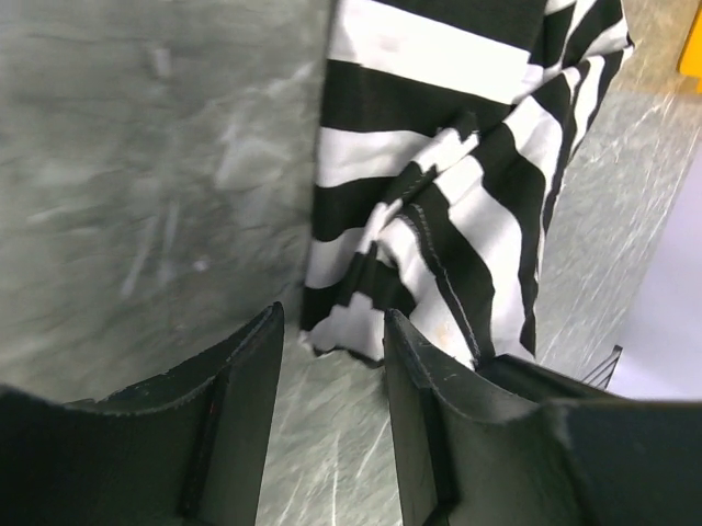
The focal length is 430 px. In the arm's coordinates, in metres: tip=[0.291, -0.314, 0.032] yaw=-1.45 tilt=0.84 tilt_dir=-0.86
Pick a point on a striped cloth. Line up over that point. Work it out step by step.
Striped cloth: at (462, 103)
Where the gripper would land: (330, 315)
Gap right in the image ≈ 0.060 m
Gap up in the image ≈ 0.067 m
Image right, in the arm's axes = (cos(yaw), sin(yaw)) = (cos(-1.45), sin(-1.45)) = (0.121, -0.993)
Image up, in the arm's axes = (-sin(yaw), cos(yaw)) = (0.993, 0.121)
Move = gap right * image right + gap up * image up = 0.060 * (0.121, -0.993) + 0.067 * (0.993, 0.121) = (0.074, -0.051) m
Target = tip + move = (0.291, -0.314) + (0.074, -0.051) = (0.365, -0.365) m
Length of the move = sqrt(0.074^2 + (-0.051)^2) = 0.090 m
Lined up already (within 0.02 m)? 0.090 >= 0.02, so no
